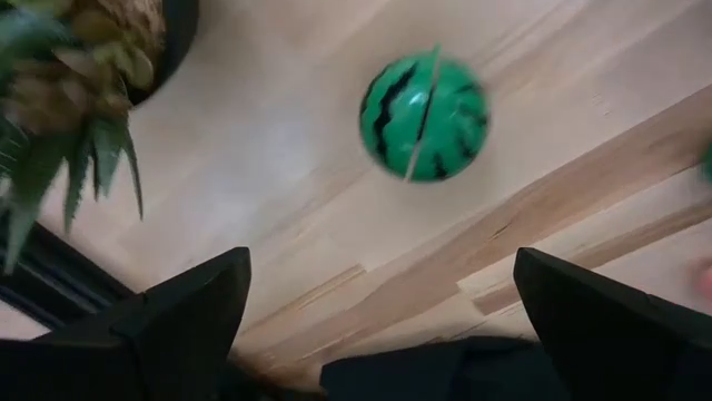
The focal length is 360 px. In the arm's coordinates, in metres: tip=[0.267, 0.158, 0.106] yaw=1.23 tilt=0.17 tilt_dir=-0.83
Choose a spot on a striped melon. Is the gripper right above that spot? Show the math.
Striped melon: pixel (424, 114)
Going straight down, the gripper lands at: (392, 174)
Error right in the image ≈ 0.013 m
Error up in the image ≈ 0.030 m
Image right, in the arm's axes = (cos(yaw), sin(yaw)) = (cos(1.23), sin(1.23)) = (0.334, 0.942)
Image up, in the arm's axes = (-sin(yaw), cos(yaw)) = (-0.942, 0.334)
Move = error right × image right + error up × image up = 0.013 × (0.334, 0.942) + 0.030 × (-0.942, 0.334) = (-0.024, 0.022) m
New position = tip + move = (0.267, 0.158) + (-0.024, 0.022) = (0.243, 0.180) m
Length of the move = √((-0.024)² + 0.022²) = 0.033 m
Lined up (within 0.02 m)? 0.033 ≥ 0.02, so no
